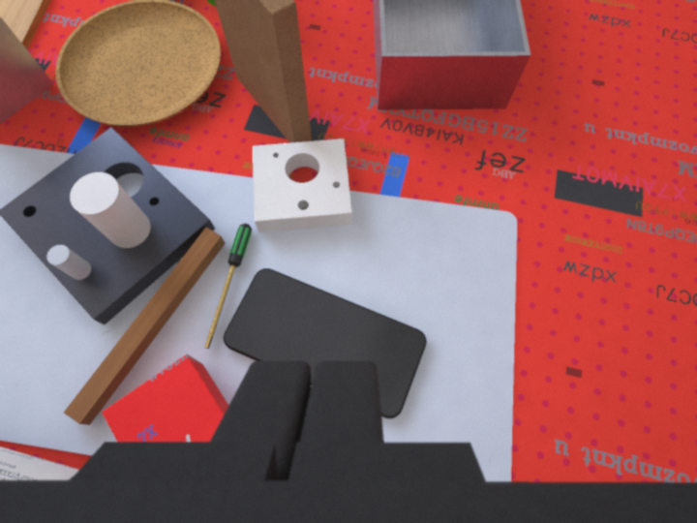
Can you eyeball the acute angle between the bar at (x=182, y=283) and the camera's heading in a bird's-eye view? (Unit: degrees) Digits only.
30
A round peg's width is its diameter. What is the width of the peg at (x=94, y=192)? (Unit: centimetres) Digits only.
3.5
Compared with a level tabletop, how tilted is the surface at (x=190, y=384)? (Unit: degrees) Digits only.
0
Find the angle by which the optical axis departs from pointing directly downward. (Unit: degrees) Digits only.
22
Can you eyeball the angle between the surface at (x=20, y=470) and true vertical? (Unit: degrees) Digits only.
35
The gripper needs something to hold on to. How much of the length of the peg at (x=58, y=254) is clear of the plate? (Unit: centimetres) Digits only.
3.4
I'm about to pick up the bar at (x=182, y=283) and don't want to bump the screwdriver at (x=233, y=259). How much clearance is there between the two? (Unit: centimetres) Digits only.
0.9
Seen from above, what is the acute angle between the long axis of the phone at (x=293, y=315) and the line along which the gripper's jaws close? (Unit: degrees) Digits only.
23
